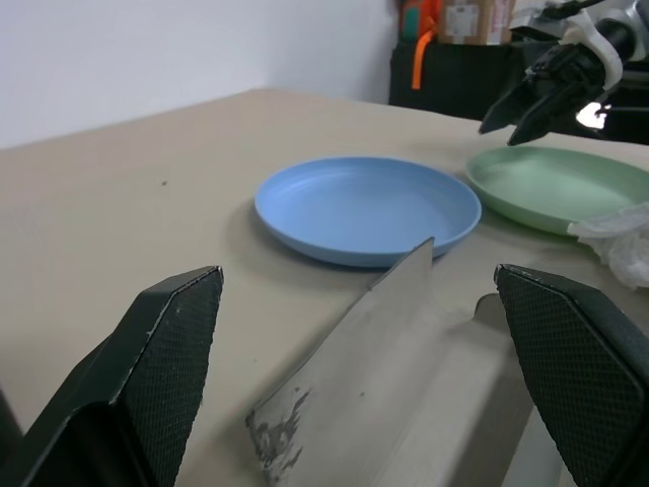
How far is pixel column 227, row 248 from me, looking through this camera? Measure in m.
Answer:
0.324 metres.
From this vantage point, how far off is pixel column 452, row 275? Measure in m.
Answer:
0.290 metres.
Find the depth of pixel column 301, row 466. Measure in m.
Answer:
0.167 metres.
